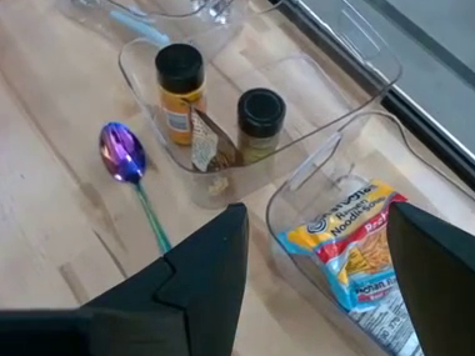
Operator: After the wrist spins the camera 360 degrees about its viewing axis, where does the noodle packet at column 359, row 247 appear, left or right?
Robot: Right.
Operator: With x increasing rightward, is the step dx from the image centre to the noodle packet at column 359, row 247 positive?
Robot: Yes.
